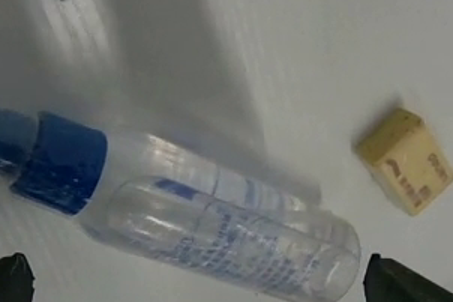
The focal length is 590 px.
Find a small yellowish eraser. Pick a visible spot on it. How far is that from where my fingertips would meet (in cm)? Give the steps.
Where the fingertips would meet: at (195, 270), depth ≈ 14.9 cm
Small yellowish eraser: at (401, 152), depth ≈ 19.5 cm
Ahead = object depth - fingertip depth = 19.5 - 14.9 = 4.6 cm
Right of the fingertips ≈ 6.6 cm
Down from the fingertips ≈ -3.3 cm
Straight-line distance = √(ahead² + right² + down²) = √(4.6² + 6.6² + (-3.3)²) = 8.7 cm
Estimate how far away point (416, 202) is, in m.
0.209
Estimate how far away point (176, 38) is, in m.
0.159
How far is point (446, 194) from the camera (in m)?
0.229
